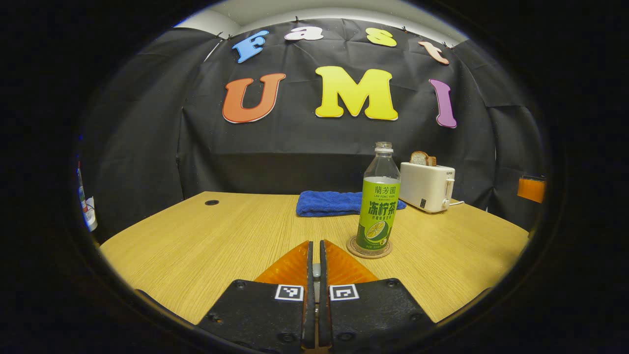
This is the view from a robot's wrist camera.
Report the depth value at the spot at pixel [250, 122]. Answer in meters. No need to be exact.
About 0.57 m.
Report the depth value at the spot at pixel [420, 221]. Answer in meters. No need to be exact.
About 0.33 m.
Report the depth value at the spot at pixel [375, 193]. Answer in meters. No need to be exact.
About 0.21 m.
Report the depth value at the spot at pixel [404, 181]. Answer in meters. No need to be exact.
About 0.48 m.
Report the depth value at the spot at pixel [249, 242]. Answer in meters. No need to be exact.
About 0.26 m.
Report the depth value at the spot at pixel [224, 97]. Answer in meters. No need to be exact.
About 0.57 m.
